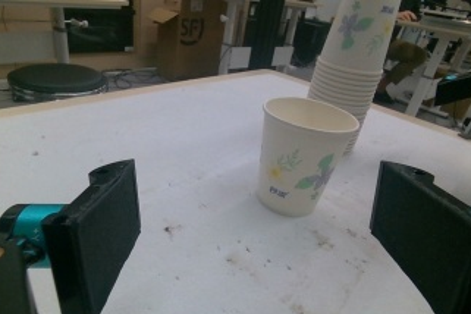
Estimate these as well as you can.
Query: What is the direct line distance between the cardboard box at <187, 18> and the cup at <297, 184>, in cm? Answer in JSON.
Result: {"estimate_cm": 253.4}
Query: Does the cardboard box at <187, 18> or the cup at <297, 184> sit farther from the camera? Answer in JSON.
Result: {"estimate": "cardboard box"}
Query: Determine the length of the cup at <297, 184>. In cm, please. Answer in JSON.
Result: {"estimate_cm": 9.9}
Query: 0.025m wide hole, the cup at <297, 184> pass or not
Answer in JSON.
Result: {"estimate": false}
